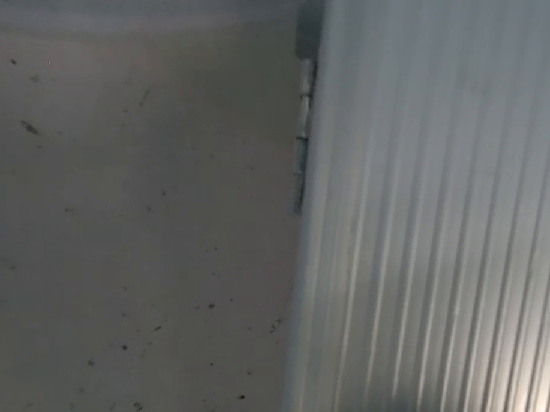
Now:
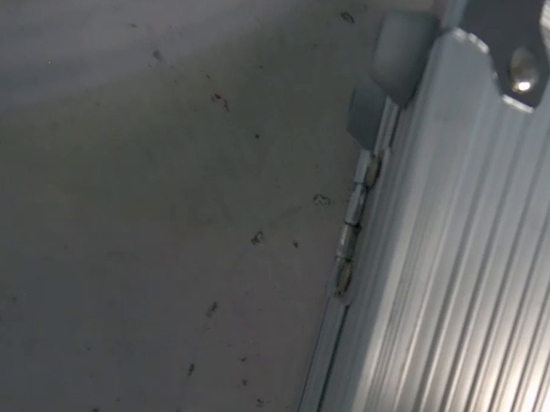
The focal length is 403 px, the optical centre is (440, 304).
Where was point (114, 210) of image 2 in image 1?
[255, 132]
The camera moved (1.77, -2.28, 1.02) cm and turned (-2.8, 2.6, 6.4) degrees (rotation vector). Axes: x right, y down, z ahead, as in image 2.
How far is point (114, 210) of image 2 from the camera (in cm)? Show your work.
Match in image 1: (255, 132)
Lens distortion: small, but non-square pixels can throw off triangulation
Estimated depth ≈ 9.9 cm
